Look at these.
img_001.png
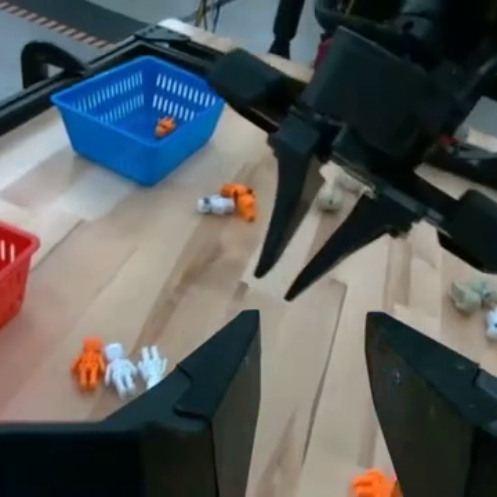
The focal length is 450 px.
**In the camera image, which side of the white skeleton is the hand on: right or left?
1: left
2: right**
2

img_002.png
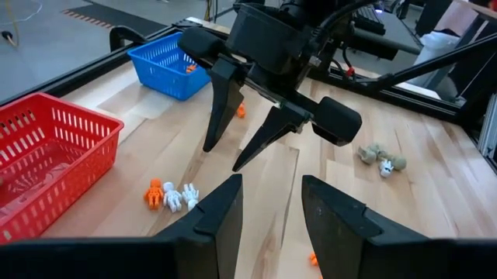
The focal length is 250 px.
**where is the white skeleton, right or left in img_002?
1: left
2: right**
1

